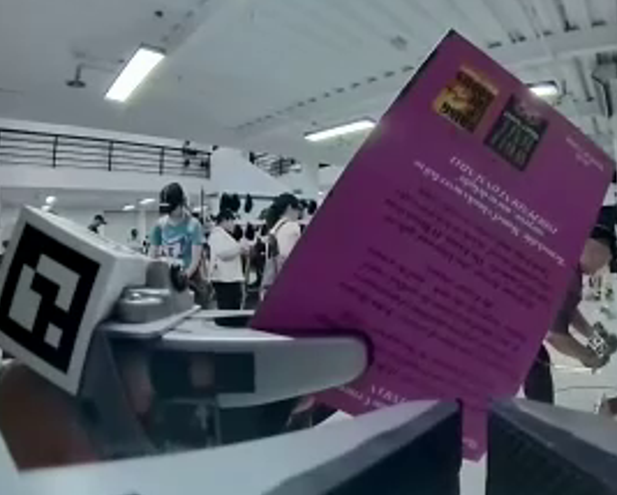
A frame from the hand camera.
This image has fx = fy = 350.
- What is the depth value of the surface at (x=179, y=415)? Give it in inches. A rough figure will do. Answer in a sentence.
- From the lens, the surface at (x=179, y=415) is about 7 in away.
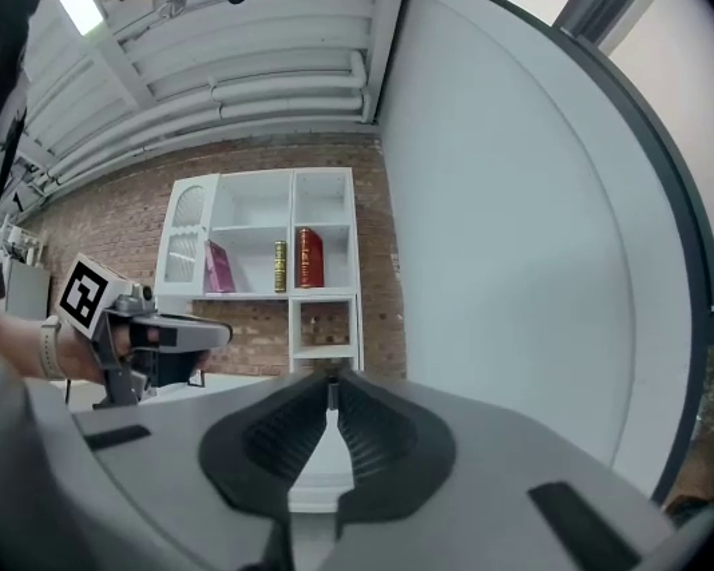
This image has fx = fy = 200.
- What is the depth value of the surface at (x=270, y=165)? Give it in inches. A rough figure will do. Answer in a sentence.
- From the lens, the surface at (x=270, y=165) is about 48 in away.
